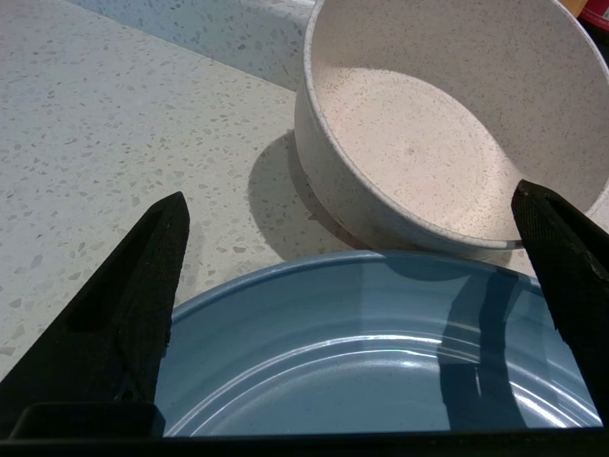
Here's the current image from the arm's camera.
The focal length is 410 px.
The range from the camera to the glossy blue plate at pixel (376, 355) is 5 in.
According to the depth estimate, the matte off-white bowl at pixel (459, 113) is 8 in from the camera.
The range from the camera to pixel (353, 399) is 5 in.
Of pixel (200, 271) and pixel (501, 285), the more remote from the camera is pixel (200, 271).
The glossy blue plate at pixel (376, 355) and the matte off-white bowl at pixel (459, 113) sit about 5 in from each other.
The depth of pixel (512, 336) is 5 in.
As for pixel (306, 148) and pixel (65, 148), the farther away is pixel (65, 148).
